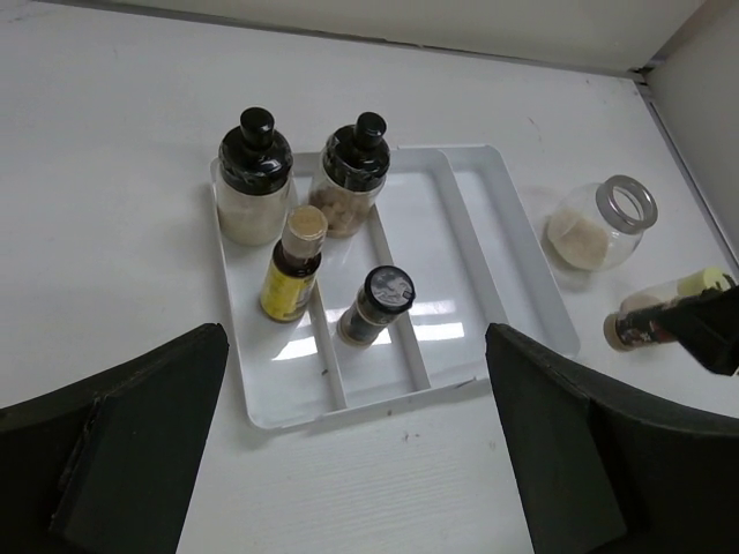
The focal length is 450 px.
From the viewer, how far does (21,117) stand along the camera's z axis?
43.2 centimetres

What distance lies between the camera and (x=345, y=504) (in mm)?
376

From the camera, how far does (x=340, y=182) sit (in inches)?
15.49

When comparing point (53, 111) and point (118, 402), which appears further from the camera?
point (53, 111)

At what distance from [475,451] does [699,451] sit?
0.405 metres

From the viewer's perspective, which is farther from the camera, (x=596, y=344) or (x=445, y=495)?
(x=596, y=344)

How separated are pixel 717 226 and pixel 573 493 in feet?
2.593

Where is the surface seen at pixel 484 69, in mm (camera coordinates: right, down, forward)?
(167, -320, 672)

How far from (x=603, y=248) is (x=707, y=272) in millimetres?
102

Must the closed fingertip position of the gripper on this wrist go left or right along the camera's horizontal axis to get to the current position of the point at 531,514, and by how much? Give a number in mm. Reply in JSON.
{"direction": "right", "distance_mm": 44}

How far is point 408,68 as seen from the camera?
0.622 metres

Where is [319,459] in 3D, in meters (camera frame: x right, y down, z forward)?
(-0.046, 0.151, 0.385)

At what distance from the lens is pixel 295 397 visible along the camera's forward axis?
1.306ft

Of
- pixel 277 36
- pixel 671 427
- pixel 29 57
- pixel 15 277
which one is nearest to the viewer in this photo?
pixel 671 427

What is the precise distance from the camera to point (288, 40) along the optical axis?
0.578m

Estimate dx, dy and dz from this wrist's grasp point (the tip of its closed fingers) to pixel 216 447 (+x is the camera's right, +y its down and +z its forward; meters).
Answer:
(-0.121, 0.117, 0.217)

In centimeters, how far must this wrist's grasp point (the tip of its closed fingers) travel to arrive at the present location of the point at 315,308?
28.6

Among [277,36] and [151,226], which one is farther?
[277,36]

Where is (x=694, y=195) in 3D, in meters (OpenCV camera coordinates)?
(0.506, -0.138, 0.703)

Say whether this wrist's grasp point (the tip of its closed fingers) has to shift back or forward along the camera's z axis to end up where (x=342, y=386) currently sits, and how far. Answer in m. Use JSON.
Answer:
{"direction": "forward", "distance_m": 0.242}

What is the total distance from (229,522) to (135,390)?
31.0cm

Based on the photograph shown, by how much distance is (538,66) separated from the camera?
2.347ft

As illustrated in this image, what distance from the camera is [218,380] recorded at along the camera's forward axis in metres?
0.142

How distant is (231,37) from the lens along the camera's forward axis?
0.553 m

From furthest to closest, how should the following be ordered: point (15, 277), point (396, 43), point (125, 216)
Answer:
point (396, 43), point (125, 216), point (15, 277)

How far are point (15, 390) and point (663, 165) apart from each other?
860mm

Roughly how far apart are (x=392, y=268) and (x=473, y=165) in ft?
0.902
